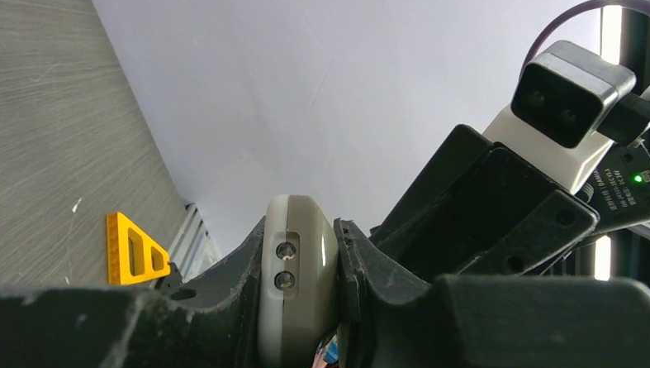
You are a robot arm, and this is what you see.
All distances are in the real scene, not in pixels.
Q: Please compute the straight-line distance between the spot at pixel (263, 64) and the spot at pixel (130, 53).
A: 9 in
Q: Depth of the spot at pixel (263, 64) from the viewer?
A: 27 in
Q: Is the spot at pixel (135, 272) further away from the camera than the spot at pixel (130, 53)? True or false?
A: false
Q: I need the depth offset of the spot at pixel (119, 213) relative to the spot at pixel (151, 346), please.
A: 16 in
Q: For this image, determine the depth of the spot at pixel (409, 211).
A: 8 in
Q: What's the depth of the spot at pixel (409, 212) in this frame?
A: 8 in
